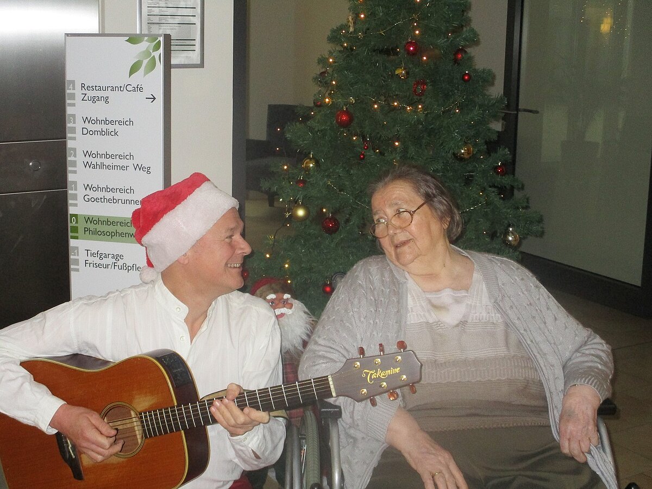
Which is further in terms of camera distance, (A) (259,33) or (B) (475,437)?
(A) (259,33)

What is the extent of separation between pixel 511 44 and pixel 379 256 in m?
3.91

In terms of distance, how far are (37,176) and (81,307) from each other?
130 cm

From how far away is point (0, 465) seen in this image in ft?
7.48

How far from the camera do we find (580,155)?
198 inches

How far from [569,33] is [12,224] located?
404cm

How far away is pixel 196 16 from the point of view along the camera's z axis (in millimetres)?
2678

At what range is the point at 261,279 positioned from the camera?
2.81 meters

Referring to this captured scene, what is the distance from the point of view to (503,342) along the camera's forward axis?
1.92 metres

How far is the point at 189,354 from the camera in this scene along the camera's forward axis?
1.75 metres

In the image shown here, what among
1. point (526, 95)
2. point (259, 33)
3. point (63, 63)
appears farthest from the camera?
point (259, 33)

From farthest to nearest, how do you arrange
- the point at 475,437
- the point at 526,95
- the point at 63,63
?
1. the point at 526,95
2. the point at 63,63
3. the point at 475,437

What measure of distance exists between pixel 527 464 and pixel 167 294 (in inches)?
40.1

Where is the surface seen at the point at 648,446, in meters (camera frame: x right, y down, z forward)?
(1.42, 0.89, 3.03)

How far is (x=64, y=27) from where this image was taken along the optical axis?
2775 millimetres

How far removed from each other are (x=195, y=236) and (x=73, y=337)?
1.35 feet

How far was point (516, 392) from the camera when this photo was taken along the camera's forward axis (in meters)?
1.89

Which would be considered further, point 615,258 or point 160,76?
point 615,258

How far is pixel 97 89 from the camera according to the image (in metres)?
2.24

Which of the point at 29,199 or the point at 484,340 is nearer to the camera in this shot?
the point at 484,340

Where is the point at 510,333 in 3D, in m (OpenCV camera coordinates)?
(0.52, 0.25, 1.94)

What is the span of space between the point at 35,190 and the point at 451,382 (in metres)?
1.94

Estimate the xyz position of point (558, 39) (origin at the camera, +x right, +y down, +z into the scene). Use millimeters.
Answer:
(1727, -1525, 5113)
